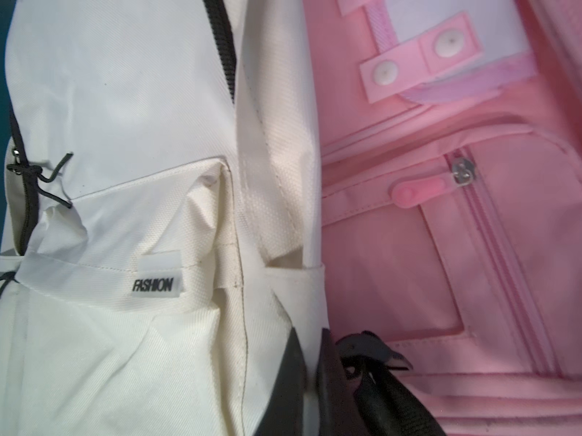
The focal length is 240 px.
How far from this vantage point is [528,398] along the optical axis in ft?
0.35

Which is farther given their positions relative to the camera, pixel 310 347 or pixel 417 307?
pixel 417 307

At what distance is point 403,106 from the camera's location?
13.3 cm

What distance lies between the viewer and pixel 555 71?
0.348 feet

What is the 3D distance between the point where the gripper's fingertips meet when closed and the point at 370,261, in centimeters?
6.6

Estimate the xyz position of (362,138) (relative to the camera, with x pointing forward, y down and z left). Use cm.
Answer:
(14.3, -4.4, -4.3)

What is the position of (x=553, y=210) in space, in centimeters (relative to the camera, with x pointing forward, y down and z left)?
(10.3, -0.3, -11.5)

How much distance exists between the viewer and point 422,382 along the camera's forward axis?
127 millimetres

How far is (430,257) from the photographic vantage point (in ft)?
0.41

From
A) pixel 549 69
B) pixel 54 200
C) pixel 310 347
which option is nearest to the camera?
pixel 310 347

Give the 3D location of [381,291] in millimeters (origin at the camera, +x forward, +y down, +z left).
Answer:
(138, 39, -51)

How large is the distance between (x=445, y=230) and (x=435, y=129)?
0.05 meters

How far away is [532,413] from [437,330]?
0.149 ft

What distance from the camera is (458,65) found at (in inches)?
4.75

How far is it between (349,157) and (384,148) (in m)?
0.02

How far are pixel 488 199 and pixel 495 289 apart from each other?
0.128 feet

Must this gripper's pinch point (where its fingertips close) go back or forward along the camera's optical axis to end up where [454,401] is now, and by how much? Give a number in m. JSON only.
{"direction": "forward", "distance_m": 0.024}

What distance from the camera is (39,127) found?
22.9cm

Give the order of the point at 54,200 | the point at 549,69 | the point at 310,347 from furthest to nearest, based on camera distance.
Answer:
the point at 54,200 > the point at 549,69 > the point at 310,347

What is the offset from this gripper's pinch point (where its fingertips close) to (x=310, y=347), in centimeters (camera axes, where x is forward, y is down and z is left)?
(-1.9, -1.0, -0.3)

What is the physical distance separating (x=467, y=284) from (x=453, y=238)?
2.1 centimetres

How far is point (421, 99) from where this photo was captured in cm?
12.8

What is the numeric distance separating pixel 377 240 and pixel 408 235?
0.055 feet

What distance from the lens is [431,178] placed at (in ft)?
0.41

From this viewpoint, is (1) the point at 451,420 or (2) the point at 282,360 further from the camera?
(1) the point at 451,420

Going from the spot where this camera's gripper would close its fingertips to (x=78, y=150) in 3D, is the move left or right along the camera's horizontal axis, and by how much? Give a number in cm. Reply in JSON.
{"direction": "left", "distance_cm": 17.7}

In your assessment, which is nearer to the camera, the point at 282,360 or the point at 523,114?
the point at 282,360
